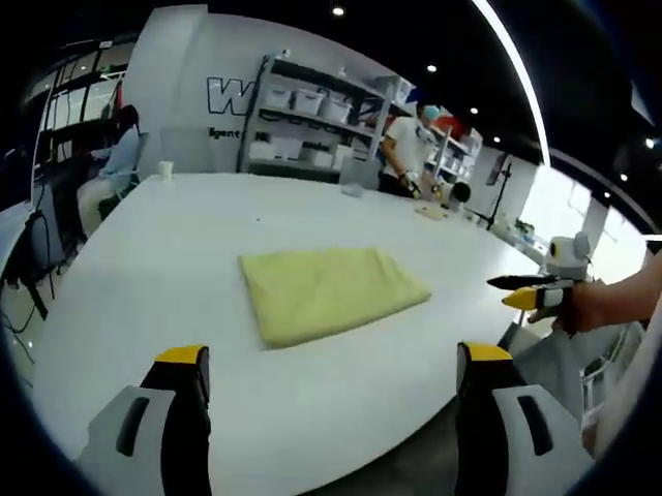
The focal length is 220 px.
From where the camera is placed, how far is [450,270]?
62.1 centimetres

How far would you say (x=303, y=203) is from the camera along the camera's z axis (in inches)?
32.40

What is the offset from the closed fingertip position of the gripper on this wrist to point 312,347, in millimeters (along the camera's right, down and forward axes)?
(-27, 83, 147)

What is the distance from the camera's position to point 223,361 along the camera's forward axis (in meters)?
0.210

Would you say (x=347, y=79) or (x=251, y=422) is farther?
(x=347, y=79)

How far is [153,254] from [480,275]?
935 millimetres

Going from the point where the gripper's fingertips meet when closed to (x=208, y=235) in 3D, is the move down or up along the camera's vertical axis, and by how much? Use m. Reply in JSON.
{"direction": "up", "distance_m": 0.079}

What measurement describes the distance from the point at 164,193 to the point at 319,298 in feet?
2.230

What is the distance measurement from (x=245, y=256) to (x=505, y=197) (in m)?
5.930

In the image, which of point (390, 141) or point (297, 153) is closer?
point (390, 141)

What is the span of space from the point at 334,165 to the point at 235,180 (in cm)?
179.9

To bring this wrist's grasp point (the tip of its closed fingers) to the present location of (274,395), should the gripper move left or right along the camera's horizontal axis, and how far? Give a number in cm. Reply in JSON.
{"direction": "left", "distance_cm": 6.4}

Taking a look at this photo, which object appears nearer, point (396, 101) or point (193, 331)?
point (193, 331)

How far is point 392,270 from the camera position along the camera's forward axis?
0.507m

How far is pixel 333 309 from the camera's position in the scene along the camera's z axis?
1.129ft

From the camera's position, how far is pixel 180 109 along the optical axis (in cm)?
163.0

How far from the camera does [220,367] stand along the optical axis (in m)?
0.202

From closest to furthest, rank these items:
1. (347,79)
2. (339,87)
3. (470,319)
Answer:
(470,319)
(347,79)
(339,87)

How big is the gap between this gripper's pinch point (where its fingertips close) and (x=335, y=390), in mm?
151

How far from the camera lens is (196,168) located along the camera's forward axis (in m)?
1.068

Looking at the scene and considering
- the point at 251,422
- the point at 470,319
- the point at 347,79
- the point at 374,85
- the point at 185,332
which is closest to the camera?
the point at 251,422

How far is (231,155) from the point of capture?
7.550 feet

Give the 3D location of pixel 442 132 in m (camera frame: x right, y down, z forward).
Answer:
(1.863, -2.004, 3.126)

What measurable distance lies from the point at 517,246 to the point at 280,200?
127.90 inches

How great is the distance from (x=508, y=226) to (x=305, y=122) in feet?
10.952

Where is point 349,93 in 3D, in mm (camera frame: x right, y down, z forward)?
(188, -2112, 2472)

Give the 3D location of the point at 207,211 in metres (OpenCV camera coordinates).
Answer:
(-0.367, -0.104, 0.549)
